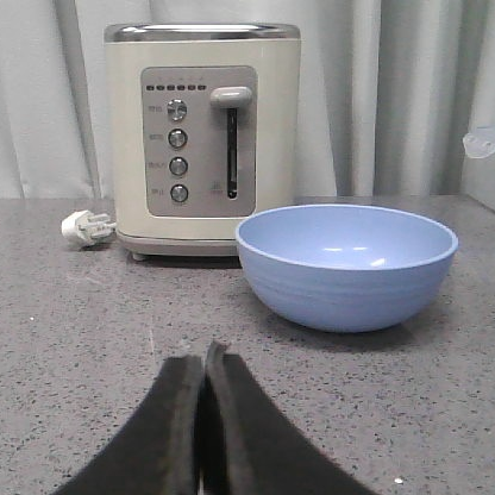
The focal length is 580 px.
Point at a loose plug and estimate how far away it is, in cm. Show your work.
Pixel: (85, 227)
Edges: (88, 211), (88, 245)
Apparent span = 245 - 211 = 34 px
Actual span ≈ 3.1 cm
Depth = focal length × actual span / apparent span = 580 × 3.1 / 34 = 52.9 cm
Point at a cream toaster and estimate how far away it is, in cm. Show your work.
Pixel: (201, 136)
Edges: (112, 141), (295, 139)
Apparent span = √((295 - 112)² + (141 - 139)²) = 183 px
Actual span ≈ 13.7 cm
Depth = focal length × actual span / apparent span = 580 × 13.7 / 183 = 43.4 cm
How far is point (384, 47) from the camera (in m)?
0.658
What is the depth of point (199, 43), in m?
0.401
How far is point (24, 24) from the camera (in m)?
0.642
